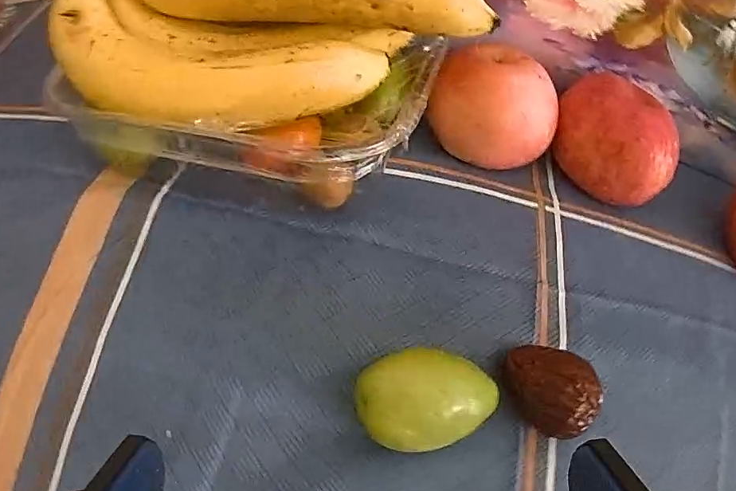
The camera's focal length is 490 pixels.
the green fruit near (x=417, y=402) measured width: 0.047 m
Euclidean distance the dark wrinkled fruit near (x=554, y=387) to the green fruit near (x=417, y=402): 0.058 m
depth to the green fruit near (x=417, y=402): 0.163 m
